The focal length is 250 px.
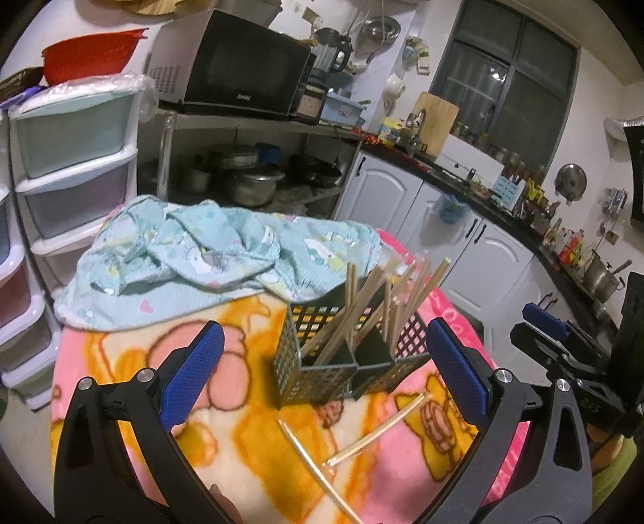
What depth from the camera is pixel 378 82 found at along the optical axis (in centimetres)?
137.4

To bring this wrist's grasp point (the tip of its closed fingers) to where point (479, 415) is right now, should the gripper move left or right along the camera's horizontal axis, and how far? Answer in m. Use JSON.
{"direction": "right", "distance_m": 0.048}

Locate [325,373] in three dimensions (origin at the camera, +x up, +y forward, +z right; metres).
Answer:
(-0.112, 0.221, 0.003)

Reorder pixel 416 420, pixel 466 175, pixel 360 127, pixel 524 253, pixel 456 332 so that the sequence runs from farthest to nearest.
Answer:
pixel 466 175
pixel 360 127
pixel 524 253
pixel 456 332
pixel 416 420

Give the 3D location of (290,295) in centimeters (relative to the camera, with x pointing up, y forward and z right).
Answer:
(-6.3, 40.4, -5.2)

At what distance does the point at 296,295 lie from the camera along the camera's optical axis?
16.07 inches

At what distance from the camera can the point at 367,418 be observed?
277 mm

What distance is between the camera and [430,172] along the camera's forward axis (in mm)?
1266

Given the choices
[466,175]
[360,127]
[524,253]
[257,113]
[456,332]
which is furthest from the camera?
[466,175]

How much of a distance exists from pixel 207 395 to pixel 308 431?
0.13 meters

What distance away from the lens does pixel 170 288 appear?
333mm

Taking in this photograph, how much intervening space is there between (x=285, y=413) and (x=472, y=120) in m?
2.15

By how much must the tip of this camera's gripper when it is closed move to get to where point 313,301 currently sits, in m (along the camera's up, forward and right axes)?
(-0.012, 0.128, -0.008)

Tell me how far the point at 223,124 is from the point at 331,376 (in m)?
0.61

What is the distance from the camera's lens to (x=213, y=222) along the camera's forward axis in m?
0.44

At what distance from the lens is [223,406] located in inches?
9.24

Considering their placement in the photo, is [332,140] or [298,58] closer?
[298,58]

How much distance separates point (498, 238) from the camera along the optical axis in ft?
3.77

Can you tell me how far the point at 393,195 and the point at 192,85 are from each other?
3.982ft

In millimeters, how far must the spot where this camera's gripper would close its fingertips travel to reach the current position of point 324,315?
147

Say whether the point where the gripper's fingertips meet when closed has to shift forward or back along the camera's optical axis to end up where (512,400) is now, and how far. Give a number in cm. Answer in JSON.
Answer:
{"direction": "back", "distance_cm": 8.2}

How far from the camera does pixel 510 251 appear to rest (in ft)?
3.71

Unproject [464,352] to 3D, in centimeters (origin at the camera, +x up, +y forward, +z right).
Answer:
(-3.6, 7.7, 5.4)

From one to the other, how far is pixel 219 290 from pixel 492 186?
188.4 cm

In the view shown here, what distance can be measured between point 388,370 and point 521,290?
52.58 inches

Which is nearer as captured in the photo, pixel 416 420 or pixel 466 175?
pixel 416 420

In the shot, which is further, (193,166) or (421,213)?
(421,213)
